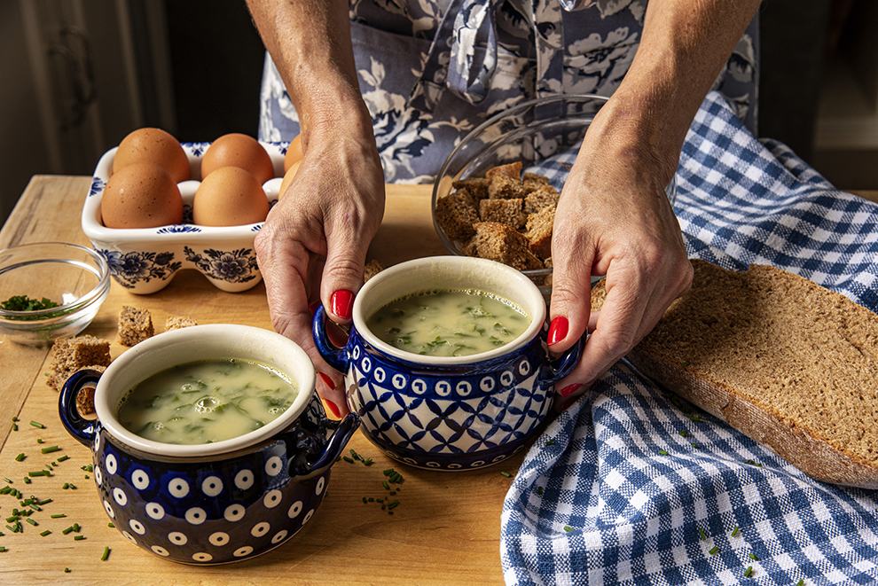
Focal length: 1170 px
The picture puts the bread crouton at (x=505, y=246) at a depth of 63.5 cm.
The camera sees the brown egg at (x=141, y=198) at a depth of 66.9 cm.
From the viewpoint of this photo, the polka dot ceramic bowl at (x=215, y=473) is 49.2 cm away.
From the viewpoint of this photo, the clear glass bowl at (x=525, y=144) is 77.0 cm away.
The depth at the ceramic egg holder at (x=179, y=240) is 66.8 cm.
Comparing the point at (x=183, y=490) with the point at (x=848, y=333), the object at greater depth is the point at (x=848, y=333).
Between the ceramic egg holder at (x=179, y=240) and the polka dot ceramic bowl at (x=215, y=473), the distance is 21.2 cm.
